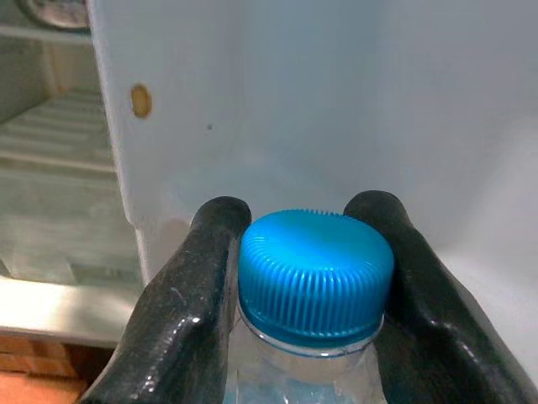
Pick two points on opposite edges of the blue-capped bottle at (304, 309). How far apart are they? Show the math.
Actual span ≈ 2.9 cm
Edge pixels: (238, 305), (382, 314)
Apparent span = √((382 − 238)² + (314 − 305)²) = 144 px
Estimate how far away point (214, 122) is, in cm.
17.3
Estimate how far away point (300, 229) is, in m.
0.07
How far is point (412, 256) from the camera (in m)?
0.07
